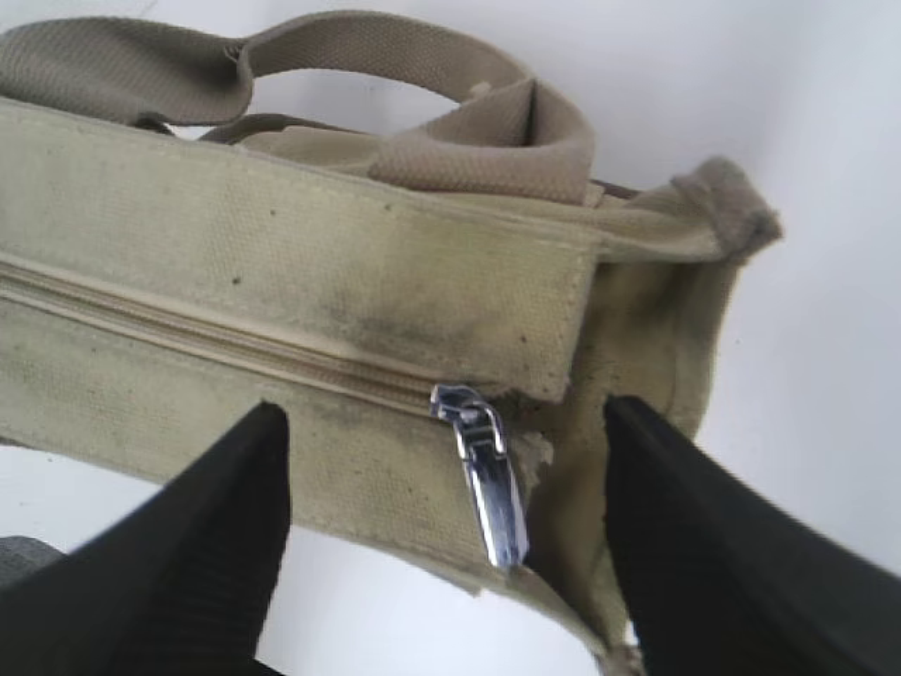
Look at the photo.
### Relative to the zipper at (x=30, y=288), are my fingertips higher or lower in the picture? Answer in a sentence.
In the picture, the fingertips appear lower than the zipper at (x=30, y=288).

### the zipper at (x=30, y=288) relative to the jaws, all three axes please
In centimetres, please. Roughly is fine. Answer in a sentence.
The end effector reaches the zipper at (x=30, y=288) with its fingertips after moving 10 centimeters left, 1 centimeter up and 7 centimeters forward.

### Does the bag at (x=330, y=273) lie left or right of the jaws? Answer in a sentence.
With the gripper as reference, the bag at (x=330, y=273) sits to the left.

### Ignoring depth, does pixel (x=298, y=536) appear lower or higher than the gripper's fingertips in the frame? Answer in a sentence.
In the frame, pixel (x=298, y=536) appears lower than the gripper's fingertips.

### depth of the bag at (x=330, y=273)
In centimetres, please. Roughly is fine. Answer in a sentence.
The bag at (x=330, y=273) appears at a camera distance of 16 centimeters.

